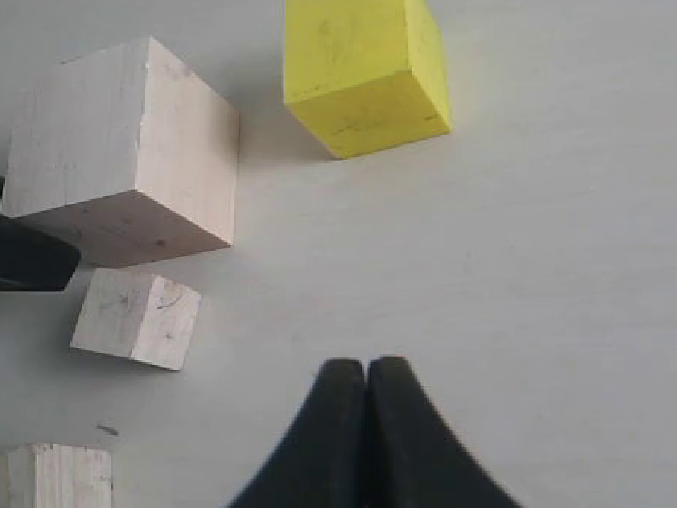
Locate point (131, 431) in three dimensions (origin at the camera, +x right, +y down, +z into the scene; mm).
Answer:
(-103, 88, 383)

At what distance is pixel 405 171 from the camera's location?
0.363 metres

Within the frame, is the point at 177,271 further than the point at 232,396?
Yes

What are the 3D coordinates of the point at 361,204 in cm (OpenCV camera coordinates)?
(1.1, -2.4, 36.8)

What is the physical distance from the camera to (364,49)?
320 mm

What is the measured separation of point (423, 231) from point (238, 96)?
147 mm

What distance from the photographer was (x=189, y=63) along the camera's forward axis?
451 millimetres

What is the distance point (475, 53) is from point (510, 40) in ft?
0.059

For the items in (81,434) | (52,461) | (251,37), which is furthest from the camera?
(251,37)

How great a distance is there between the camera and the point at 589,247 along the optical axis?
12.33 inches

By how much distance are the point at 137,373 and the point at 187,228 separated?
83 mm

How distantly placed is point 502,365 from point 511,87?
13.2cm

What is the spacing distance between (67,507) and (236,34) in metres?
0.267

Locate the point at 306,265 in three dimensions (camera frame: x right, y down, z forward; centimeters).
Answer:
(-1.6, 0.6, 37.0)

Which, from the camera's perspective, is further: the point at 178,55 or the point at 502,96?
the point at 178,55

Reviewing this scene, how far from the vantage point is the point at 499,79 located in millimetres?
356

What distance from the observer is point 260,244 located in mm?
386

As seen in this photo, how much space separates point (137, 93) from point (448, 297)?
16.8 cm

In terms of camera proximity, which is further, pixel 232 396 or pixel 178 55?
pixel 178 55

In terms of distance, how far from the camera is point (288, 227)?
1.254ft

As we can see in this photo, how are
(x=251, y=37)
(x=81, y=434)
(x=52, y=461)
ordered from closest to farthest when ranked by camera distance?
(x=52, y=461) → (x=81, y=434) → (x=251, y=37)

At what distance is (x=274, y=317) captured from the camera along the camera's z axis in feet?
1.210

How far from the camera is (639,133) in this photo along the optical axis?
31.9 centimetres
